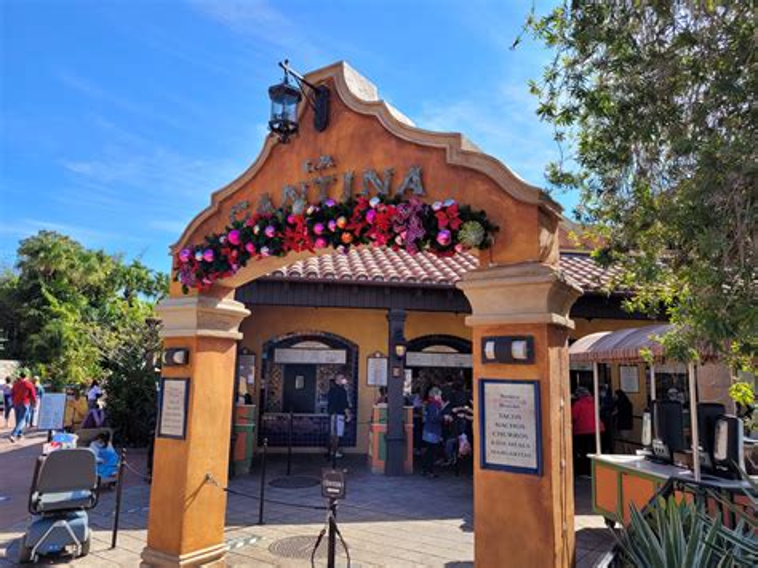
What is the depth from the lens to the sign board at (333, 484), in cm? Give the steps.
Edge pixels: (333, 469), (333, 499)
Real span across the view ≈ 27.7 cm
Span in the image = 499 - 469 = 30 px
Focal length ≈ 530 px
Distance = focal length × real span / span in the image = 530 × 27.7 / 30 = 489.4 cm
